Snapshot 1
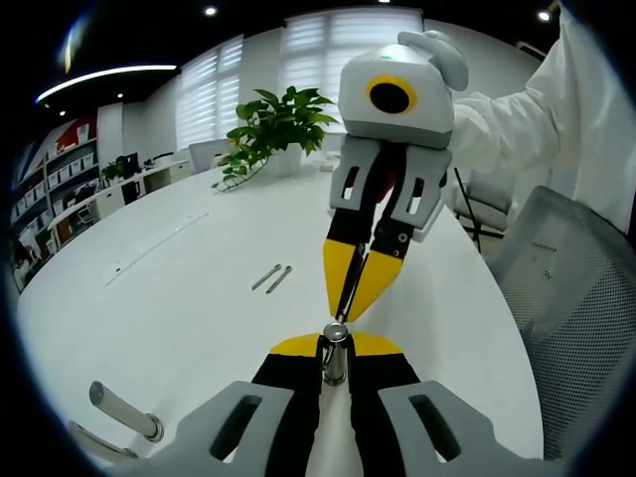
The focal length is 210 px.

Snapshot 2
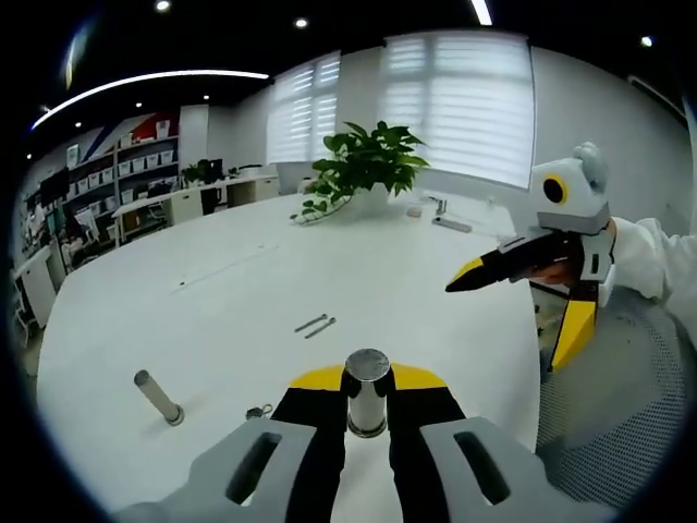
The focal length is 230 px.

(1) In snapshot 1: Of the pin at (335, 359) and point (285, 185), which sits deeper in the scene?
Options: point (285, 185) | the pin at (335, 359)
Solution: point (285, 185)
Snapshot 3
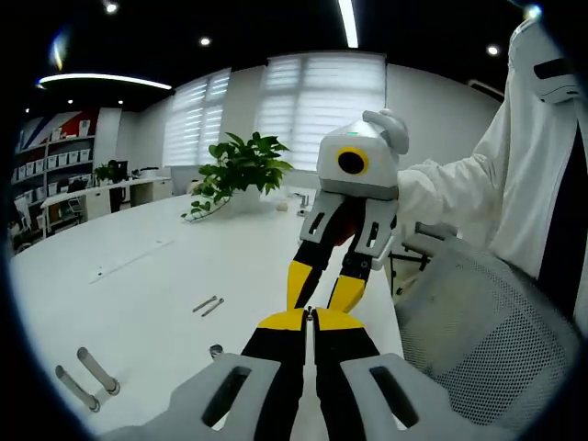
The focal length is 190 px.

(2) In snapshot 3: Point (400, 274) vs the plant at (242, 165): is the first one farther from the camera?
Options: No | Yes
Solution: Yes
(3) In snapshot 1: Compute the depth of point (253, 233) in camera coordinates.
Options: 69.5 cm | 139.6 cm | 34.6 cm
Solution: 34.6 cm
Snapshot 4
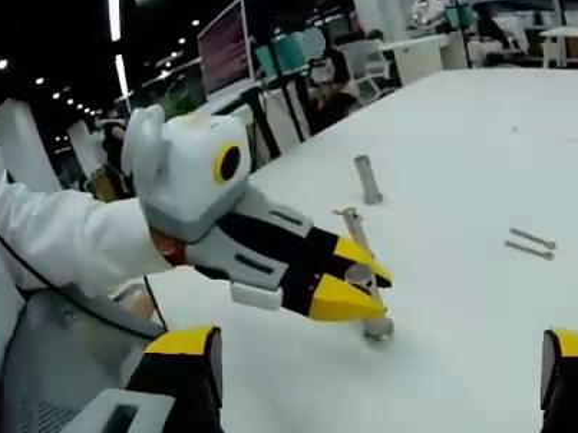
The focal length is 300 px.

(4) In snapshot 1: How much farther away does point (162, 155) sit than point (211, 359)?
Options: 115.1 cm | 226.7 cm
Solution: 226.7 cm
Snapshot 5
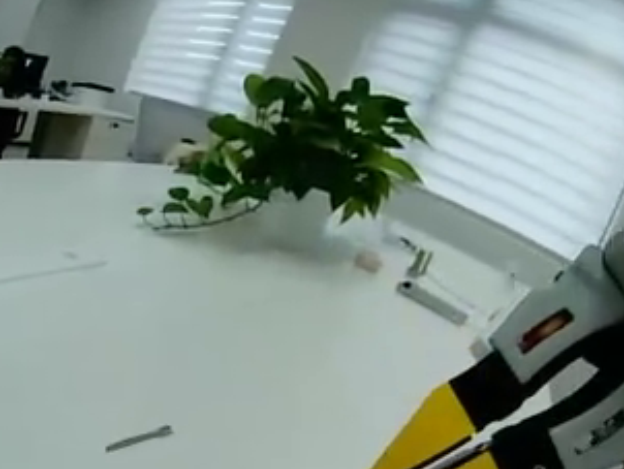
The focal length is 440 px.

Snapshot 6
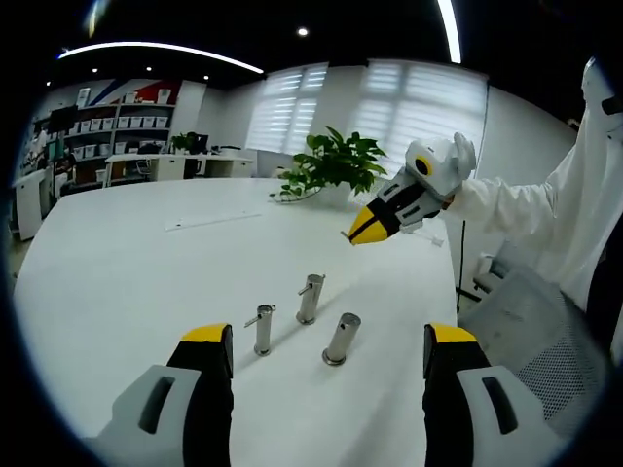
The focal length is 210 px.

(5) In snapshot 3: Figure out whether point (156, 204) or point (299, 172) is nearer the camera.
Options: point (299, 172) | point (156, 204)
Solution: point (156, 204)
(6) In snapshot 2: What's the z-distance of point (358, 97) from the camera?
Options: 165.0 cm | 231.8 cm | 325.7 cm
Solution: 231.8 cm
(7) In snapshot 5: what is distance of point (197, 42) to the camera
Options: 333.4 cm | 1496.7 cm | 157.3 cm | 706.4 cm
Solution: 333.4 cm
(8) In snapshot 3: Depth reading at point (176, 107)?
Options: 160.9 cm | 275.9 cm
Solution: 275.9 cm
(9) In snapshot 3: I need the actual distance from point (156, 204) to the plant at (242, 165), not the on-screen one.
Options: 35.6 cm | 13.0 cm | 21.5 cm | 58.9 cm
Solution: 58.9 cm
